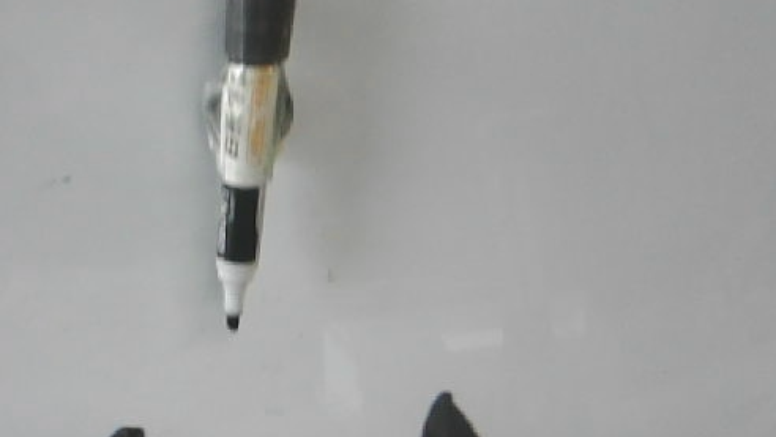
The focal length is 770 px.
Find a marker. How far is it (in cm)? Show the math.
Pixel: (253, 103)
Endpoints: (215, 144), (276, 147)
Apparent span = √((276 − 215)² + (147 − 144)²) = 61 px
True span ≈ 2.0 cm
Distance from the camera = focal length × true span ÷ apparent span = 770 × 2.0 ÷ 61 = 25.2 cm
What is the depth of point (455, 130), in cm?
27.3
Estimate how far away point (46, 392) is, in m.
0.31
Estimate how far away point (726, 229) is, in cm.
30.4
